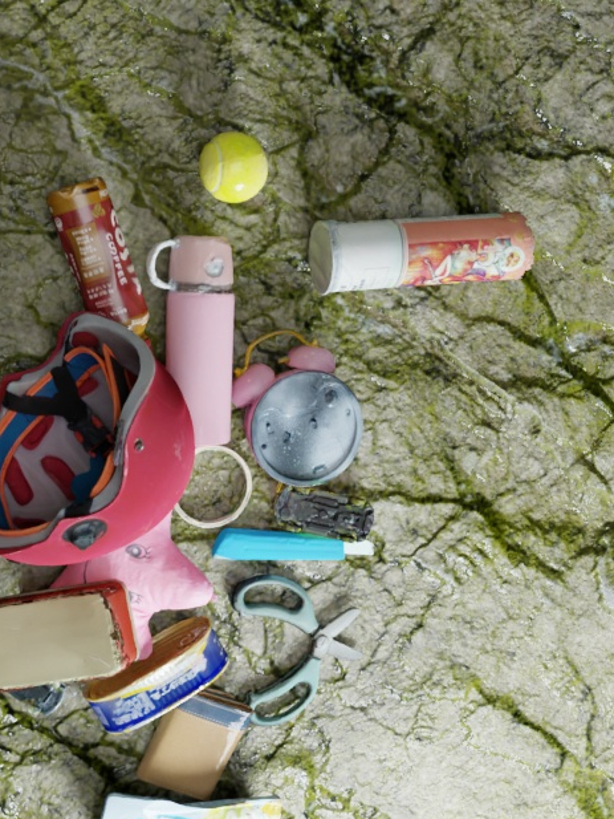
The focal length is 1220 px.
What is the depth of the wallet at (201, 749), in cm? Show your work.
Opposite edges: (221, 690), (167, 790)
Actual size across the view: about 11.9 cm
Size in the image = sqrt((221 - 167)^2 + (790 - 690)^2) = 114 px
Distance from the camera = focal length * actual size / size in the image = 1220 * 11.9 / 114 = 127.4 cm
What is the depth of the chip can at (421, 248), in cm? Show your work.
Opposite edges: (308, 258), (534, 248)
Actual size across the view: about 22.4 cm
Size in the image = sqrt((534 - 308)^2 + (258 - 248)^2) = 226 px
Distance from the camera = focal length * actual size / size in the image = 1220 * 22.4 / 226 = 120.9 cm
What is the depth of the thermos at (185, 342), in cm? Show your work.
Opposite edges: (192, 236), (198, 449)
Actual size across the view: about 20.5 cm
Size in the image = sqrt((198 - 192)^2 + (449 - 236)^2) = 213 px
Distance from the camera = focal length * actual size / size in the image = 1220 * 20.5 / 213 = 117.4 cm
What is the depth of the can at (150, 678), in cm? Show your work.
Opposite edges: (98, 718), (216, 636)
Actual size across the view: about 14.5 cm
Size in the image = sqrt((216 - 98)^2 + (718 - 636)^2) = 144 px
Distance from the camera = focal length * actual size / size in the image = 1220 * 14.5 / 144 = 122.8 cm
